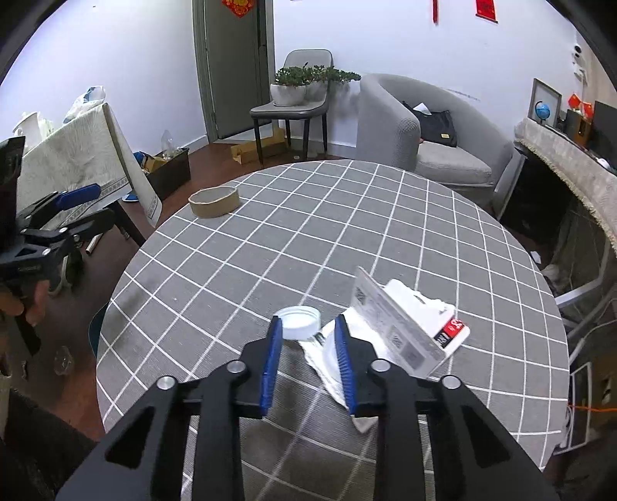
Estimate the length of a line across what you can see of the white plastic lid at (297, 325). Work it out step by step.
Physical size ≈ 2.4 cm
Opposite edges: (297, 305), (298, 341)
Size in the image = √((298 − 297)² + (341 − 305)²) = 36 px
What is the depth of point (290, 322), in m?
0.145
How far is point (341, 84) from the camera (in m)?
1.260
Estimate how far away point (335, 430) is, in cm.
11.3
